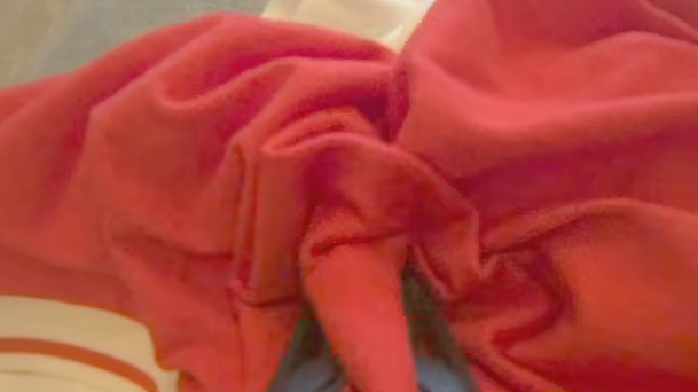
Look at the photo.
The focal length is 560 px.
I want to know how far the surface at (91, 38) is from the camera. (in cm) Answer in JSON.
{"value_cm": 18.4}
From where this photo was taken, how far away is the surface at (0, 378)? (in cm) Answer in JSON.
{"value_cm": 11.8}
depth from camera for the surface at (109, 14)
(in cm) Answer in JSON.
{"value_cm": 18.8}
Not the pixel distance, the real one: how far is the surface at (91, 38) from the surface at (109, 14)? (in cm) Answer in JSON.
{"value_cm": 1.1}
Estimate depth: the surface at (16, 46). (in cm) Answer in JSON.
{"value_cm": 67.2}
